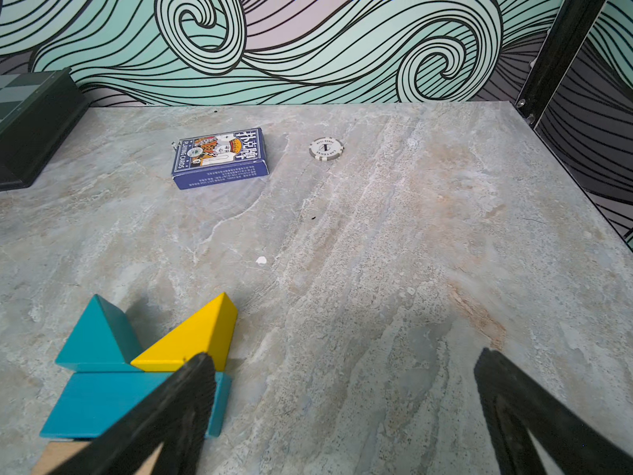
The teal bar at (97,402) lies to the gripper's left.
The distance from the fingertips to the yellow wedge at (196,337) is 108 mm.
The approach-axis offset between the TCP and the teal bar at (97,402) is 27 mm.
